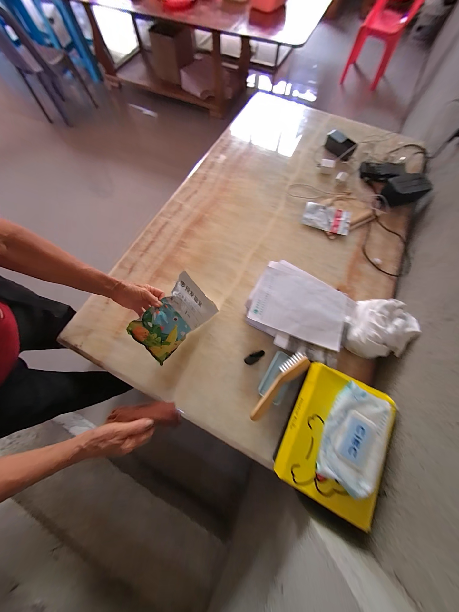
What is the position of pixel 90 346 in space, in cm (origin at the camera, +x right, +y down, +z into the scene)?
(-41.4, 11.9, 58.2)

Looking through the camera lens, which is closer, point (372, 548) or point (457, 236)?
point (372, 548)

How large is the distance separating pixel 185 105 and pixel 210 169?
62.82 inches

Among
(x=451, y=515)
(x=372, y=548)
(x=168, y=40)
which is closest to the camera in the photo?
(x=451, y=515)

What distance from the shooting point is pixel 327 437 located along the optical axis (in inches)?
16.08

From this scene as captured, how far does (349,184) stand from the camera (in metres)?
0.80

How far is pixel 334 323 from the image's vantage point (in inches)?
22.11

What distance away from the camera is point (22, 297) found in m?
0.43

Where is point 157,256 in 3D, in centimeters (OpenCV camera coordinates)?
(-25.2, -17.3, 68.6)

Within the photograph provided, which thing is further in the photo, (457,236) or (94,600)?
(94,600)

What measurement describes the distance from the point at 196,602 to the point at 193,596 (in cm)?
1.5

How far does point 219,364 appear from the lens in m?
0.57

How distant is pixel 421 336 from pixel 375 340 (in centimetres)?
10.1

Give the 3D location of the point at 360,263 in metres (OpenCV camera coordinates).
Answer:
(0.464, -0.151, 0.693)

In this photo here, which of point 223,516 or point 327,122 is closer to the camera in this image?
point 223,516

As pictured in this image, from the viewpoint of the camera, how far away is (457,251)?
1.658 feet

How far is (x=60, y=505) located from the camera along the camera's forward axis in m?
0.73

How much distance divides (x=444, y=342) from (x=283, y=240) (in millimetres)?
507

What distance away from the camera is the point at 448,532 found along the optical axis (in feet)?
0.93

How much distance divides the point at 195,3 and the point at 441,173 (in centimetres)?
192.8

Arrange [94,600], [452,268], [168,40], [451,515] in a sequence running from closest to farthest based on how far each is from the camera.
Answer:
[451,515] → [452,268] → [94,600] → [168,40]

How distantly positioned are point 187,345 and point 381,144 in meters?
1.22

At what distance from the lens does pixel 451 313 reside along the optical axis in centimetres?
44.7
